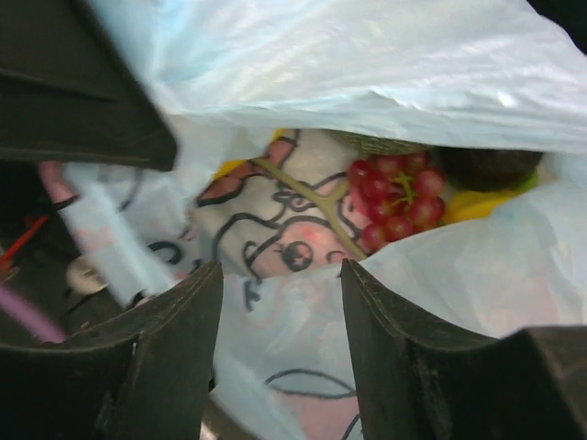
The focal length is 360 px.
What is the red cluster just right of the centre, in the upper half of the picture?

It is a bunch of red grapes.

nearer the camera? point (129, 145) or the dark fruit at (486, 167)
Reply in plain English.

The nearer one is point (129, 145).

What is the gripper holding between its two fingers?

Nothing, the fingers are apart.

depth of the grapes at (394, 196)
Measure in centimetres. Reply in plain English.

Looks like 25.2 cm.

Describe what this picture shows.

Two black gripper fingers are in front of an open, pale translucent plastic bag, with red grapes, a dark rounded item and something yellow visible inside the opening.

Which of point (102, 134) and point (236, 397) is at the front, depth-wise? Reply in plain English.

That would be point (102, 134).

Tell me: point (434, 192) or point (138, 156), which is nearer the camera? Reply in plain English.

It's point (138, 156).

